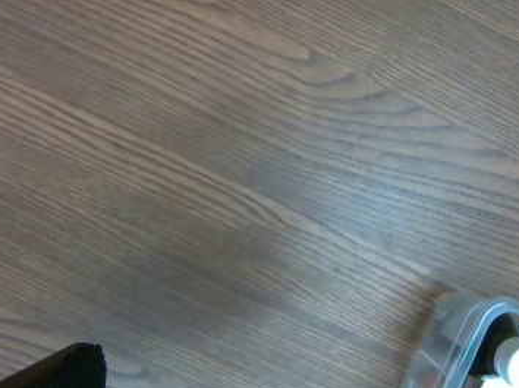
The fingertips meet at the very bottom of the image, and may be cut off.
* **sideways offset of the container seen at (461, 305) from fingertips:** 11 cm right
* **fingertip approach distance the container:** 25 cm
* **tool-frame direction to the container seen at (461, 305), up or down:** down
